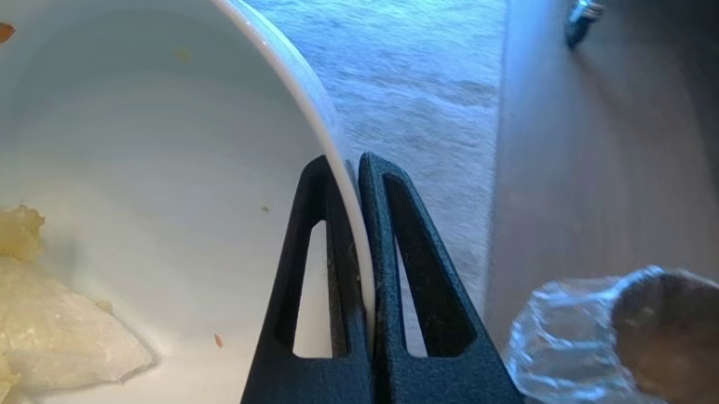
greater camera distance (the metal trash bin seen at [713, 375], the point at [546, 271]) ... The point at [546, 271]
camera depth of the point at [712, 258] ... 1129 mm
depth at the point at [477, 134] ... 1235 mm
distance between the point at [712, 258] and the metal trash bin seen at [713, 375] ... 500 mm
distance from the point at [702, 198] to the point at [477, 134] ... 440 mm
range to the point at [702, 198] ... 1213 mm
